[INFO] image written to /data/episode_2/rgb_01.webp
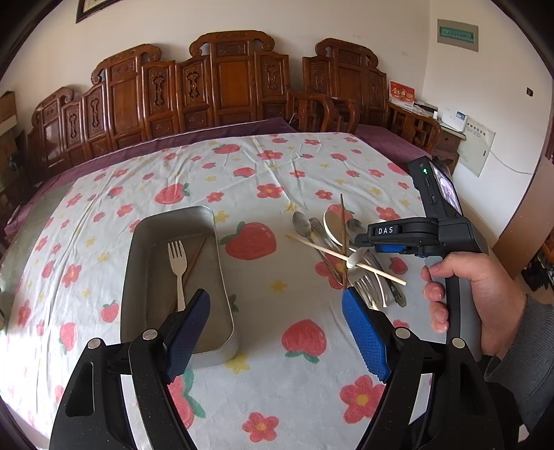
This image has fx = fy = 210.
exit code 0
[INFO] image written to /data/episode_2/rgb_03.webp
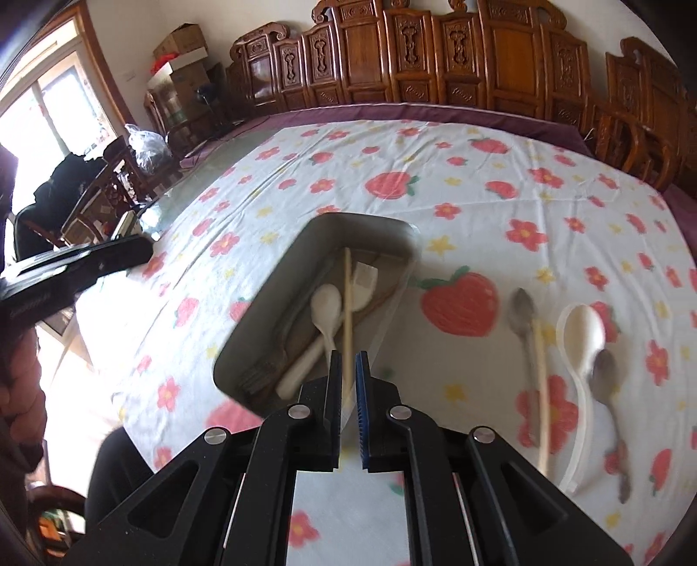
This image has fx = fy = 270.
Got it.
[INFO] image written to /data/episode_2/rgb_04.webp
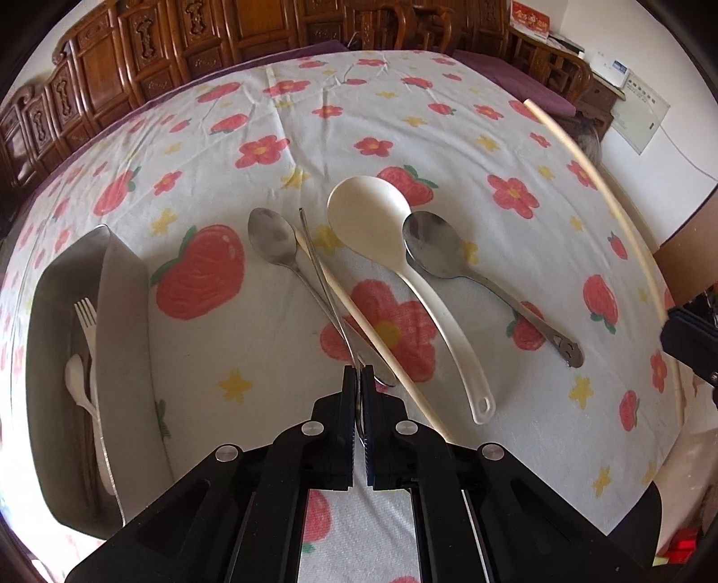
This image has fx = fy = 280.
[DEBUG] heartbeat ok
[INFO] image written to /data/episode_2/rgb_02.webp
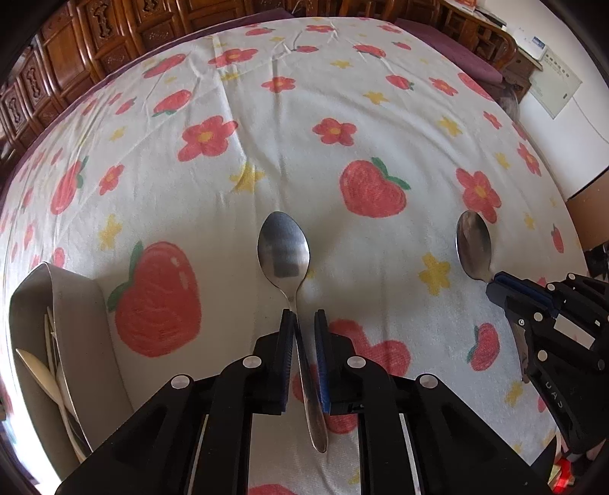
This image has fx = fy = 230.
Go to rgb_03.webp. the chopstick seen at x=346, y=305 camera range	257 millimeters.
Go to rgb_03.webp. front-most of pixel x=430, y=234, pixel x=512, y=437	Pixel x=512, y=437.
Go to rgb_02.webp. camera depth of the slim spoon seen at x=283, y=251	135 millimeters.
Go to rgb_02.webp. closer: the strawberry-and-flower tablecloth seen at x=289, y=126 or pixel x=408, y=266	Pixel x=408, y=266.
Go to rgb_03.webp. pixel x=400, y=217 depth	331 millimeters.
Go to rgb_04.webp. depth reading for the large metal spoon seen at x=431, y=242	169 millimeters.
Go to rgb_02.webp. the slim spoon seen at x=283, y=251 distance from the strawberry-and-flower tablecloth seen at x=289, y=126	111 millimeters.
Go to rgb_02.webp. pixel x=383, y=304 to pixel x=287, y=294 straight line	57 millimeters.
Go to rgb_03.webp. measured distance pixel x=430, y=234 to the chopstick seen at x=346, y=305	138 millimeters.
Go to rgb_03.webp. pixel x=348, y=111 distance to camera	1009 millimeters.
